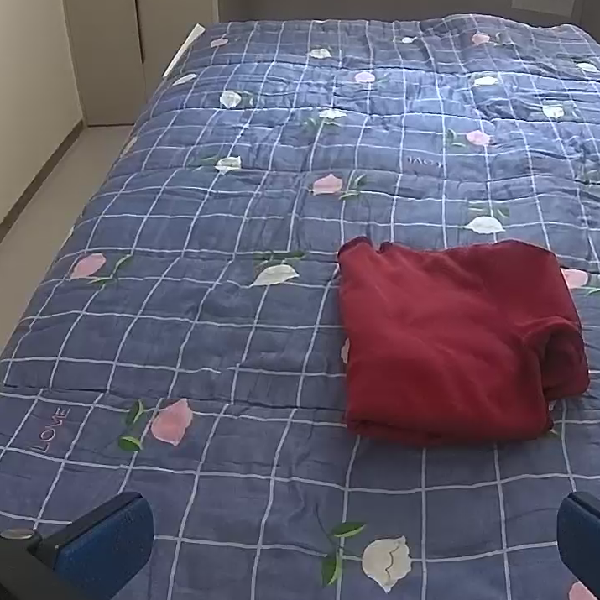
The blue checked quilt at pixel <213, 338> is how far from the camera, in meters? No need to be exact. 0.66 meters.
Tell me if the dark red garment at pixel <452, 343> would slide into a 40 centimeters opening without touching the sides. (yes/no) Yes.
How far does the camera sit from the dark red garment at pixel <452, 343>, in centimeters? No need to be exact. 60 centimeters.
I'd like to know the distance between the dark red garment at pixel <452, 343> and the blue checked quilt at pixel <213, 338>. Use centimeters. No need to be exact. 25 centimeters.
